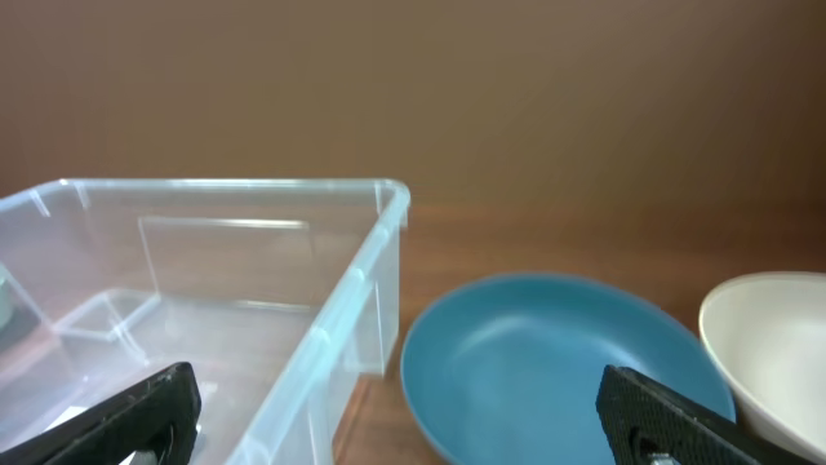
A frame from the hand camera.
Suppose the robot wants the container at 227,275 to leave its view as fast as possible. Should it rotate the camera right or left?
right
From which side should air be blown at the container at 227,275 to move it toward the photo's middle, right or left?
left
